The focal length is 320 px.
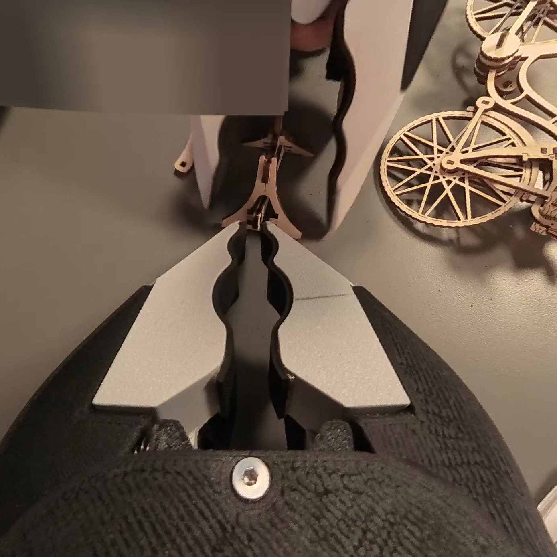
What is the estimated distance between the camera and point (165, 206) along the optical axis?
16.4 cm

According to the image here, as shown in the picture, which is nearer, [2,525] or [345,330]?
[2,525]

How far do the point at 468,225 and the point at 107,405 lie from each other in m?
0.162

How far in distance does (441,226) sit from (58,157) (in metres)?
0.207

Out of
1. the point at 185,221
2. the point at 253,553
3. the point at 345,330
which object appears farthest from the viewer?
the point at 185,221

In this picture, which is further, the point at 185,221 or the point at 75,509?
the point at 185,221

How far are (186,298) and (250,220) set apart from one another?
2.90 inches

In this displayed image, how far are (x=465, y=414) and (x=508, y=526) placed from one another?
18mm

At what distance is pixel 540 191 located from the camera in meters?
0.152

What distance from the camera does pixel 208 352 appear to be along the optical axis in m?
0.076

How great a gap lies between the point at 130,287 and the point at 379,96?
139mm

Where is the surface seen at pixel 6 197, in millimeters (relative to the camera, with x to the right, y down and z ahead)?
(-147, -44, 160)

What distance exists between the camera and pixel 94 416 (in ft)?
0.205

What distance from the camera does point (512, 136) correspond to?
0.537 feet

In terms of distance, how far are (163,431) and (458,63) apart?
254 mm

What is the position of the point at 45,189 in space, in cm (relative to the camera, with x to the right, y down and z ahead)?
(-12.7, -4.9, 16.2)

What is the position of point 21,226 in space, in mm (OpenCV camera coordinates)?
(-134, -27, 156)

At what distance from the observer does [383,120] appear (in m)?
0.133

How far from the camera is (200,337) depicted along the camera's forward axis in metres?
0.079

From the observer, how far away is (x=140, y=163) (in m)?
0.170

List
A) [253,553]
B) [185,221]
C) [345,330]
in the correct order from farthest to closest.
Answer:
[185,221], [345,330], [253,553]

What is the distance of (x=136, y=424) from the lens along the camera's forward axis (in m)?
0.062
